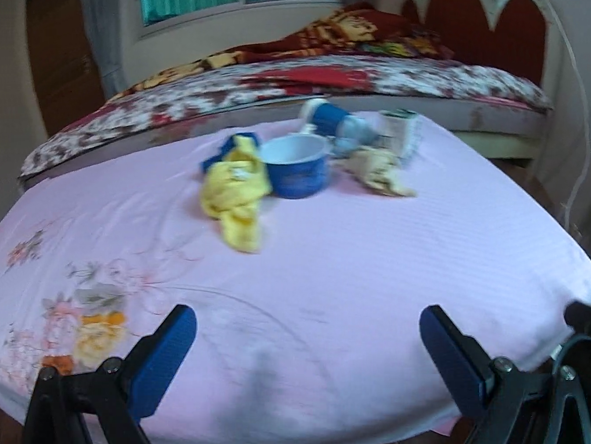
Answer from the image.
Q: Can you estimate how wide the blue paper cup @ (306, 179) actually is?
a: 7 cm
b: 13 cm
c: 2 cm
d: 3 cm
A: a
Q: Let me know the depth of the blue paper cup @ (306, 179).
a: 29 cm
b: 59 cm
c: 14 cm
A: a
